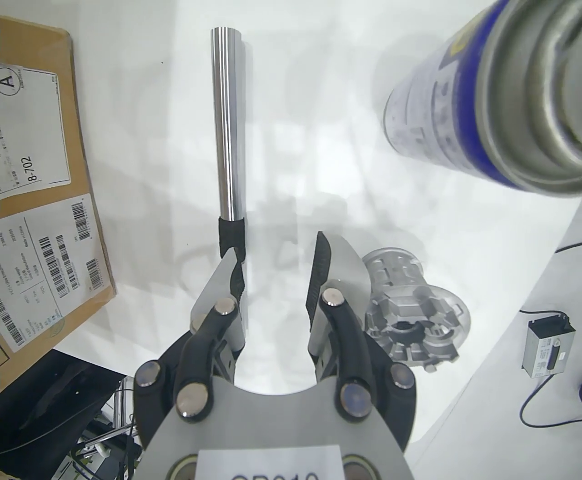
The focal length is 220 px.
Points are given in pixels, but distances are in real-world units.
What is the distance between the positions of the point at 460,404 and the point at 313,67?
149.0cm

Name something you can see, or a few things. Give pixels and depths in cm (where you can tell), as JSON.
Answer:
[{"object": "metal casting", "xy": [409, 309], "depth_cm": 10.2}, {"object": "steel rod", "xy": [227, 127], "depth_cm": 12.9}, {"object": "spray can", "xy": [454, 105]}]

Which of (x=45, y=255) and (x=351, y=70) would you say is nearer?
(x=351, y=70)

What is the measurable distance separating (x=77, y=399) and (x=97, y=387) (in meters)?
0.070

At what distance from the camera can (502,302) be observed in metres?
0.144

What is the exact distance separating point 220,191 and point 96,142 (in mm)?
109

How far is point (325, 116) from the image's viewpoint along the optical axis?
12.1 centimetres

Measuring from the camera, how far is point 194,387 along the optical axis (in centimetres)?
6.0

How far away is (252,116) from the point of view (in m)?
0.130

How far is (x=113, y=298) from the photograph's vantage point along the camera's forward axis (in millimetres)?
248

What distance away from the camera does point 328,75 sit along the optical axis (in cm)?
11.2

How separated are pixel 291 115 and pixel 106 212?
0.178m

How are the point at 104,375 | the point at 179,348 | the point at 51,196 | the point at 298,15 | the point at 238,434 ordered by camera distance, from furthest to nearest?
the point at 104,375 → the point at 51,196 → the point at 298,15 → the point at 179,348 → the point at 238,434

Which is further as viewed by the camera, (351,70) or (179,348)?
(351,70)

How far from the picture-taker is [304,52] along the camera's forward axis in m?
0.110

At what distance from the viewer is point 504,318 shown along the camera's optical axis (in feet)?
0.487

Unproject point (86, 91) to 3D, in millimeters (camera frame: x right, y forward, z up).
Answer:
(-137, 145, 107)

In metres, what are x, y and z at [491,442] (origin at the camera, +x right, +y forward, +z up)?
(1.158, 1.052, -1.078)
